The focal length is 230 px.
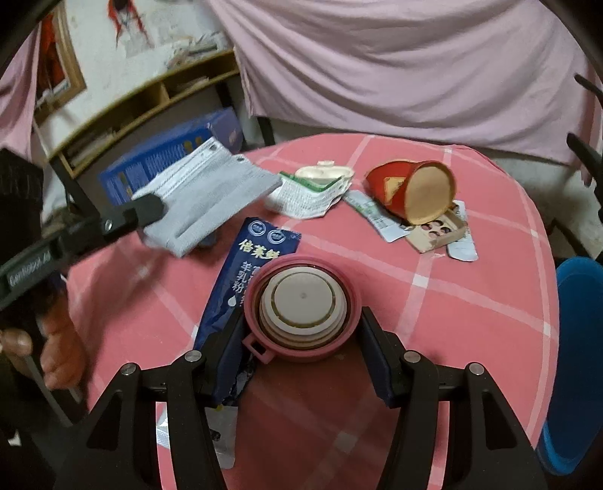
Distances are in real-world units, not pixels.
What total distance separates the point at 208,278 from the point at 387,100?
0.958 m

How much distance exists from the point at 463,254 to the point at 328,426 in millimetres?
130

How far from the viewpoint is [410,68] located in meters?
0.589

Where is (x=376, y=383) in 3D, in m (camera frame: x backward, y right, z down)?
(-0.074, 0.029, 0.050)

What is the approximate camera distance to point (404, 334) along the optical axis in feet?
0.328

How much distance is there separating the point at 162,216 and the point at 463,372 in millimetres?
193

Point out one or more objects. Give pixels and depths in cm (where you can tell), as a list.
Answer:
- cardboard tray (437, 232): 14.6 cm
- red paper cup (415, 196): 13.8 cm
- dark blue milk-powder bag (242, 285)
- blue bin (577, 358)
- cream lid (324, 175): 21.2 cm
- pink collapsible cup (302, 303): 10.1 cm

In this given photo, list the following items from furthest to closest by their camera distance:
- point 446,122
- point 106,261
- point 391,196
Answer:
point 446,122
point 106,261
point 391,196

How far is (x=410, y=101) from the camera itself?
2.284 feet

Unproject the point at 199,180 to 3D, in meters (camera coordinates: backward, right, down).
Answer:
(-0.159, -0.076, -0.054)

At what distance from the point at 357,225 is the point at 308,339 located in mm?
100

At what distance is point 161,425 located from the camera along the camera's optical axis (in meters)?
0.086

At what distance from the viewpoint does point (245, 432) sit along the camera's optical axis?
0.268ft

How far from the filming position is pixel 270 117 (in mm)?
1099

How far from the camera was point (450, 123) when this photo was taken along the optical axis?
669mm

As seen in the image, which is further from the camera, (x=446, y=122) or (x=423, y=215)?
(x=446, y=122)

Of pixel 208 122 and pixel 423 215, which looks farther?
pixel 208 122

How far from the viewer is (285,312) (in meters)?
0.098
